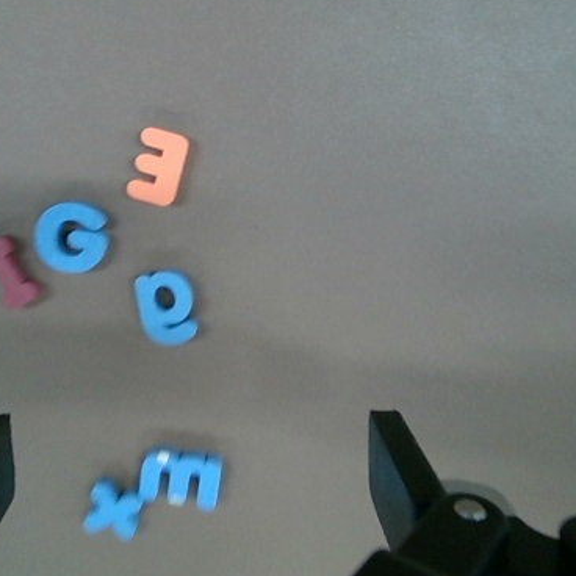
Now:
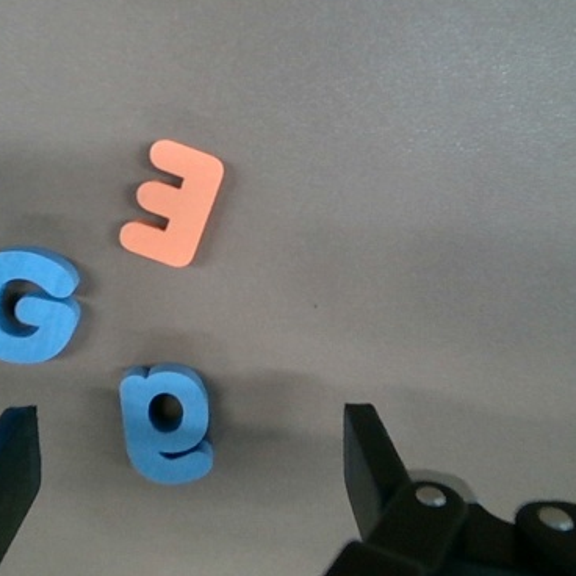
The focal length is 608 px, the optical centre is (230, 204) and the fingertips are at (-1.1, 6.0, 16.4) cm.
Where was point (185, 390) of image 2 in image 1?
[175, 284]
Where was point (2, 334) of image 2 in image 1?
[61, 255]
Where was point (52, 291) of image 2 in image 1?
[89, 227]
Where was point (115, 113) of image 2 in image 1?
[116, 108]
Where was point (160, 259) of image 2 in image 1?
[153, 202]
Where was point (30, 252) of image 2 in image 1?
[74, 203]
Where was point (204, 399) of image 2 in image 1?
[188, 289]
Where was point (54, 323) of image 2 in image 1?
[92, 246]
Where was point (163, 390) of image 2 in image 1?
[161, 284]
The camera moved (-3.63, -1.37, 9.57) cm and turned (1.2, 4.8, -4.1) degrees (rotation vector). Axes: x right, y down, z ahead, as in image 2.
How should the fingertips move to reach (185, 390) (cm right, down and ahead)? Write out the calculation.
Same point in image 1: (175, 284)
Lens distortion: small
Corrected for the turn = (175, 284) rotated by (-1.2, -4.8, 4.1) degrees = (117, 292)
Parallax in y = 292 - 390 = -98 px
Pixels from centre = 292 - 204 = 88 px
Depth = (focal length · move down - pixels from centre · move ahead) / parallax = (608 · (-1.37) - 88 · 9.57) / (-98) = (-832.96 - 842.16) / (-98) = -1675.12 / (-98) = 17.1 cm
Right of the camera = (x - centre x) · depth / focal length = (185 - 230) · 17.1 / 608 = -1.3 cm
Down from the camera = (y - centre y) · depth / focal length = (390 - 204) · 17.1 / 608 = 5.2 cm
From the fingertips = (right, down, depth) - fingertips = (-1.3, 5.2, 17.1) - (-1.1, 6.0, 16.4) = (-0.2, -0.8, 0.7) cm
Between the fingers? maybe
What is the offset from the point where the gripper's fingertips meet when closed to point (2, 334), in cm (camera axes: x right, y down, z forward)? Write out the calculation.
Same point in image 1: (61, 255)
Lens distortion: small
Corrected for the turn = (61, 255) rotated by (-1.2, -4.8, 4.1) degrees = (1, 255)
Parallax in y = 255 - 334 = -79 px
Pixels from centre = 255 - 204 = 51 px
Depth = (focal length · move down - pixels from centre · move ahead) / parallax = (608 · (-1.37) - 51 · 9.57) / (-79) = (-832.96 - 488.07) / (-79) = -1321.03 / (-79) = 16.7 cm
Right of the camera = (x - centre x) · depth / focal length = (2 - 230) · 16.7 / 608 = -6.3 cm
Down from the camera = (y - centre y) · depth / focal length = (334 - 204) · 16.7 / 608 = 3.6 cm
From the fingertips = (right, down, depth) - fingertips = (-6.3, 3.6, 16.7) - (-1.1, 6.0, 16.4) = (-5.2, -2.4, 0.3) cm
Between the fingers? no
